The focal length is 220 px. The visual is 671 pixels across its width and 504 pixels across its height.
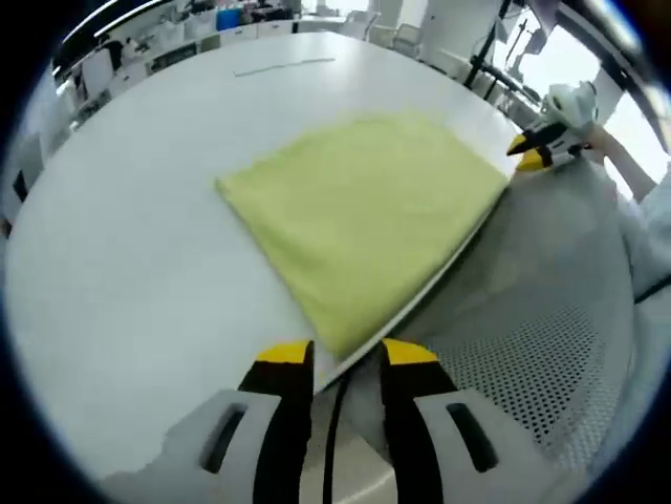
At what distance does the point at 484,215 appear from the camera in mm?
248

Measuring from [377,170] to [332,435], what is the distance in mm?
267

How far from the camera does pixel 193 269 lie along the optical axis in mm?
164

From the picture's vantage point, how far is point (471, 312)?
187 millimetres

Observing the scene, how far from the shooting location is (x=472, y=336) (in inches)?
6.86

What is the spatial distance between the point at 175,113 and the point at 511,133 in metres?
0.841

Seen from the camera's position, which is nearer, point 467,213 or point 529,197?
point 467,213

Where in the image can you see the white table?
[126,231]

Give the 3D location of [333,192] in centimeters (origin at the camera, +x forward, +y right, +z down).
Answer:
(22.2, -1.1, -5.5)

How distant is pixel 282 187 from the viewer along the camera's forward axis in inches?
8.38

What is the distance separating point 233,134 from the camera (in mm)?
252

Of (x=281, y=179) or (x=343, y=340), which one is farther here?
(x=281, y=179)

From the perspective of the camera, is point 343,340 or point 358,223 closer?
point 343,340

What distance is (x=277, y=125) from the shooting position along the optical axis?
27.0cm

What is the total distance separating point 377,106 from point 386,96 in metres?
0.070

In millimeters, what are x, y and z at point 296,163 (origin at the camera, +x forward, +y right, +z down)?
(235, -55, -95)

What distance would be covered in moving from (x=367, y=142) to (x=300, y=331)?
0.799 ft

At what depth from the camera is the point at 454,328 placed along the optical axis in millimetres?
178

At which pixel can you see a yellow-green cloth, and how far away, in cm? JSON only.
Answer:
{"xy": [362, 226], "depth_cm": 20.8}
